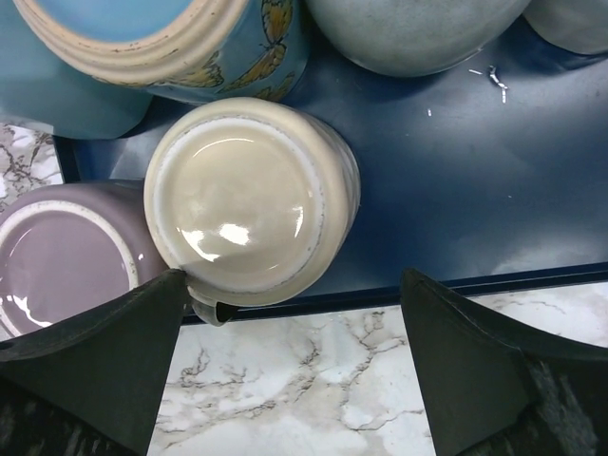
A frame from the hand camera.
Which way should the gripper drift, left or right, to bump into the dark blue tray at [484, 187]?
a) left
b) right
b) right
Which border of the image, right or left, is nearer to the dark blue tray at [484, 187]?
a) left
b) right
b) right
